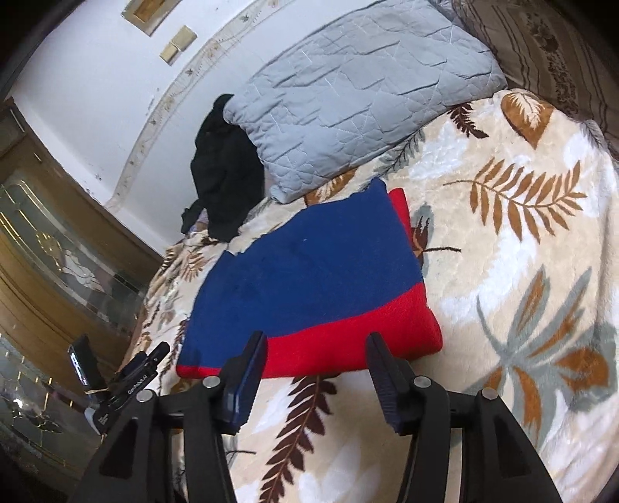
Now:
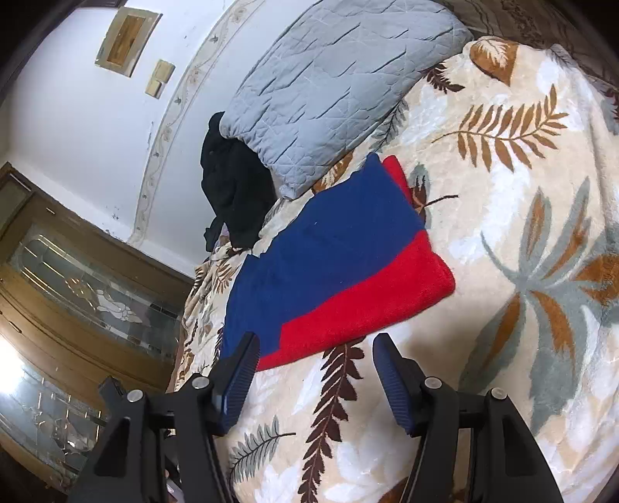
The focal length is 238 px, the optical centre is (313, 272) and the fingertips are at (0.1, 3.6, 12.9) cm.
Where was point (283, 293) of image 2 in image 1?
[258, 304]
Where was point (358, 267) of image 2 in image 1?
[345, 302]
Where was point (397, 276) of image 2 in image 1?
[386, 322]
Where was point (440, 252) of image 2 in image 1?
[432, 306]
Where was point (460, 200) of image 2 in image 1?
[462, 256]
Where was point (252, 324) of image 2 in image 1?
[219, 327]
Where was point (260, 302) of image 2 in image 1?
[231, 306]
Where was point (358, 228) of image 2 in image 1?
[351, 258]
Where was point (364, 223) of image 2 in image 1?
[358, 254]
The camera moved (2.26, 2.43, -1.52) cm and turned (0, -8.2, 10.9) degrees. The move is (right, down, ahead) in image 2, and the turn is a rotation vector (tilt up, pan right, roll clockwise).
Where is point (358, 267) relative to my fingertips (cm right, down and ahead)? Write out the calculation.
Same point in image 1: (345, 302)
Lens distortion: small
Without the rotation = (345, 302) rotated by (0, 8.2, -10.9) degrees = (386, 293)
Parallax in x = 386 - 358 = 28 px
Pixels from centre = 386 - 313 = 73 px
Depth = (focal length × move right - pixels from centre × move ahead) / parallax = (238 × 2.26 - 73 × (-1.52)) / 28 = (537.88 - (-110.96)) / 28 = 648.84 / 28 = 23.2 cm
Right of the camera = (x - centre x) × depth / focal length = (358 - 313) × 23.2 / 238 = 4.4 cm
Down from the camera = (y - centre y) × depth / focal length = (267 - 272) × 23.2 / 238 = -0.5 cm
From the fingertips = (right, down, depth) - fingertips = (4.4, -0.5, 23.2) - (0.1, 3.6, 12.9) = (4.3, -4.1, 10.3) cm
Between the fingers? no
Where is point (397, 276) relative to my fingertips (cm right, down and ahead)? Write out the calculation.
Same point in image 1: (386, 322)
Lens distortion: small
Without the rotation = (386, 322) rotated by (0, 8.2, -10.9) degrees = (434, 306)
Parallax in x = 434 - 397 = 37 px
Pixels from centre = 434 - 313 = 121 px
Depth = (focal length × move right - pixels from centre × move ahead) / parallax = (238 × 2.26 - 121 × (-1.52)) / 37 = (537.88 - (-183.92)) / 37 = 721.8 / 37 = 19.5 cm
Right of the camera ≈ 7.2 cm
Down from the camera ≈ 0.3 cm
From the fingertips = (right, down, depth) - fingertips = (7.2, 0.3, 19.5) - (0.1, 3.6, 12.9) = (7.1, -3.3, 6.6) cm
Between the fingers? no
